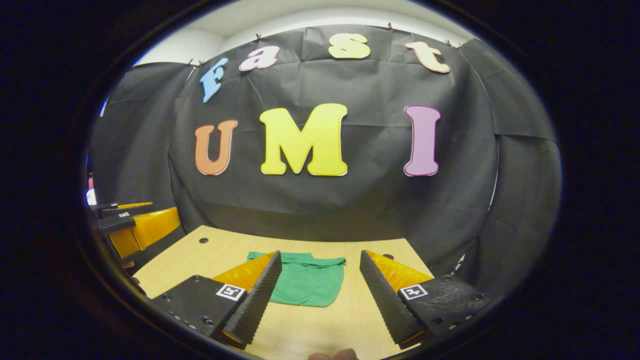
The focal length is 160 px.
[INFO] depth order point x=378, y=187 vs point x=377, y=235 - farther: Point x=377, y=235
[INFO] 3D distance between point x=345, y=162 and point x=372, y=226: 33.5 centimetres
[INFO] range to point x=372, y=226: 64.6 centimetres
